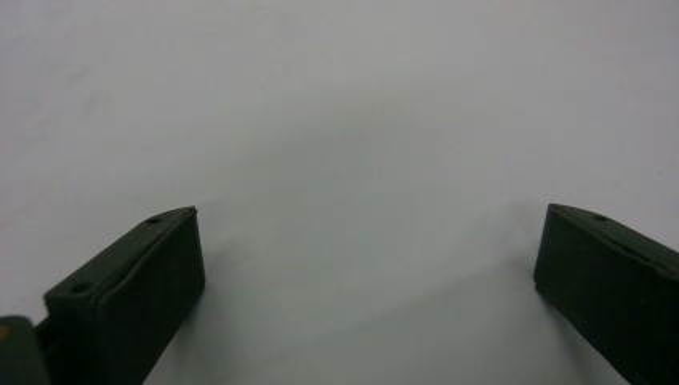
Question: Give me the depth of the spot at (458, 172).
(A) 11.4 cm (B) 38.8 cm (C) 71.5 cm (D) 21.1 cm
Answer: (A) 11.4 cm

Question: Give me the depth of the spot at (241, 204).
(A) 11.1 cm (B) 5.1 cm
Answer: (A) 11.1 cm

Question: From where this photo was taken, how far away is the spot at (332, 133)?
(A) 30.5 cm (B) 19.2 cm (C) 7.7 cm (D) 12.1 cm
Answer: (D) 12.1 cm

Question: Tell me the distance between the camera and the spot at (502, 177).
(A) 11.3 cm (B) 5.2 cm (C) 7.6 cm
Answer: (A) 11.3 cm

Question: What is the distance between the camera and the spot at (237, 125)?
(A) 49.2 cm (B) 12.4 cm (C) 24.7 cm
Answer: (B) 12.4 cm

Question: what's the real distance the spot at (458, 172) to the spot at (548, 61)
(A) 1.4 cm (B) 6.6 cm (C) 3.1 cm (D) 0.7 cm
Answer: (B) 6.6 cm

